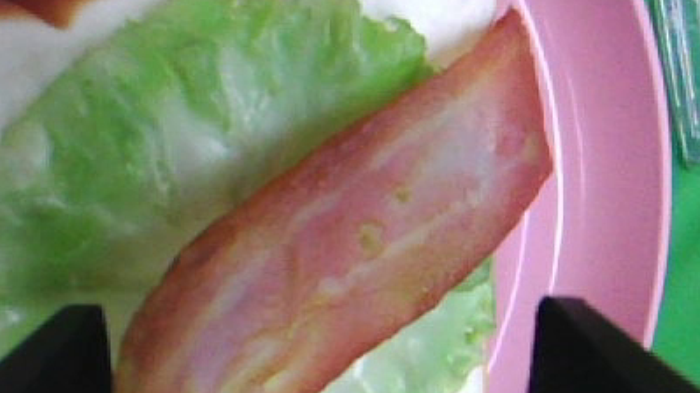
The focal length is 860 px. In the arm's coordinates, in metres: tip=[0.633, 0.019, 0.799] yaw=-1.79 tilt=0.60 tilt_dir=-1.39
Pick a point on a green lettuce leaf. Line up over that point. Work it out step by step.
Green lettuce leaf: pixel (218, 90)
Going straight down, the gripper lands at: (223, 302)
Error right in the image ≈ 0.005 m
Error up in the image ≈ 0.035 m
Image right, in the arm's axes = (cos(yaw), sin(yaw)) = (cos(-1.79), sin(-1.79)) = (-0.217, -0.976)
Image up, in the arm's axes = (-sin(yaw), cos(yaw)) = (0.976, -0.217)
Move = error right × image right + error up × image up = 0.005 × (-0.217, -0.976) + 0.035 × (0.976, -0.217) = (0.033, -0.012) m
Target = tip + move = (0.633, 0.019) + (0.033, -0.012) = (0.666, 0.007) m
Distance to move = √(0.033² + (-0.012)²) = 0.035 m
Already lined up (within 0.02 m)? 0.035 ≥ 0.02, so no
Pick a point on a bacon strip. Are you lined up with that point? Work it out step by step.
Bacon strip: pixel (350, 244)
Going straight down, the gripper lands at: (223, 302)
Error right in the image ≈ 0.029 m
Error up in the image ≈ 0.005 m
Image right, in the arm's axes = (cos(yaw), sin(yaw)) = (cos(-1.79), sin(-1.79)) = (-0.217, -0.976)
Image up, in the arm's axes = (-sin(yaw), cos(yaw)) = (0.976, -0.217)
Move = error right × image right + error up × image up = 0.029 × (-0.217, -0.976) + 0.005 × (0.976, -0.217) = (-0.001, -0.029) m
Target = tip + move = (0.633, 0.019) + (-0.001, -0.029) = (0.632, -0.010) m
Distance to move = √((-0.001)² + (-0.029)²) = 0.029 m
Lined up (within 0.02 m)? 0.029 ≥ 0.02, so no
